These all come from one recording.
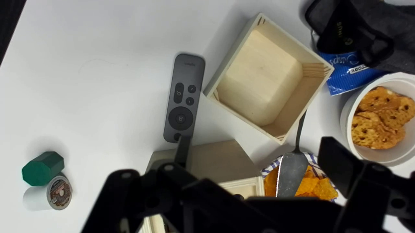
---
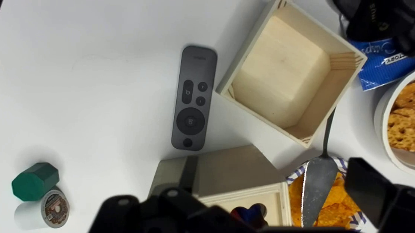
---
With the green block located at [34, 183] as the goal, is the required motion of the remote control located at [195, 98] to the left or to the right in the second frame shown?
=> left
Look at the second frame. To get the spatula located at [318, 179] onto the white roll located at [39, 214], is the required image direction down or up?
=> down
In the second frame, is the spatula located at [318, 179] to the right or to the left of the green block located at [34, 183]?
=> right
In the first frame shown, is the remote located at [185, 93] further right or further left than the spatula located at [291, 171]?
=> left
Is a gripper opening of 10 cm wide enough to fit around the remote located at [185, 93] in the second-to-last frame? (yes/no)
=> Yes
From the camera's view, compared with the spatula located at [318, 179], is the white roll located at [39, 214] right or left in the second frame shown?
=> left
